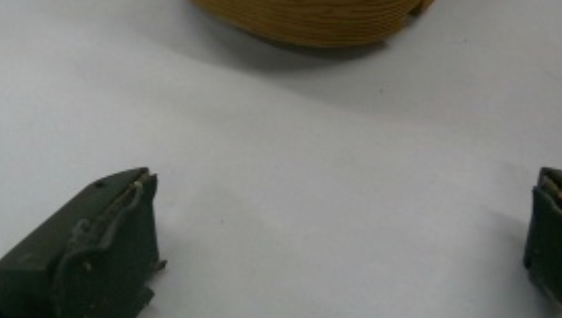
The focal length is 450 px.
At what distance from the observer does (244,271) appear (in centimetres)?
10.1

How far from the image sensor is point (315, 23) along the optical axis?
0.371ft

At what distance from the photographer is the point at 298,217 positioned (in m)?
0.107

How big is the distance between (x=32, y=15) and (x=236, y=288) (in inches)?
4.31

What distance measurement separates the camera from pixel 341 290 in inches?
3.84

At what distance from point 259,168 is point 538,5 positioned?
0.103 m

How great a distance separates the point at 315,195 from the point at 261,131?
0.023 m

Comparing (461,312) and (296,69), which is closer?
(461,312)

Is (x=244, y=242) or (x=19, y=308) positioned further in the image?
(x=244, y=242)

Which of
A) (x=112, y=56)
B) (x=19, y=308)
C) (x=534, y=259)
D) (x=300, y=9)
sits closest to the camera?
(x=19, y=308)

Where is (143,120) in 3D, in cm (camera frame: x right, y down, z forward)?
(-3.7, -1.0, 12.2)

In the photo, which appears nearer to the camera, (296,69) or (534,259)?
(534,259)

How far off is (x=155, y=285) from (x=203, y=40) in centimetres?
7.3

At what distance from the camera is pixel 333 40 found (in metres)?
0.118

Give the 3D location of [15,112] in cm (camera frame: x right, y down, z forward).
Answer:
(-7.2, -1.3, 12.5)

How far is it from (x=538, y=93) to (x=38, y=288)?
0.125 m

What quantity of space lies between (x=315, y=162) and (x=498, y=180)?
46 mm

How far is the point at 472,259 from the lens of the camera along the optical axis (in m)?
0.100

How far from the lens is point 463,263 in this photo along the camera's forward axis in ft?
0.326

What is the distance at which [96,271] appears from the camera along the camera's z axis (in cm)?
6.7

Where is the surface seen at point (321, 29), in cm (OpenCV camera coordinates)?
(1.0, -3.3, 11.5)

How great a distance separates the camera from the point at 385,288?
3.84 inches

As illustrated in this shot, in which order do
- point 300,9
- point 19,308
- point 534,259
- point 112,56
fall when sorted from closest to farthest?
point 19,308, point 534,259, point 300,9, point 112,56
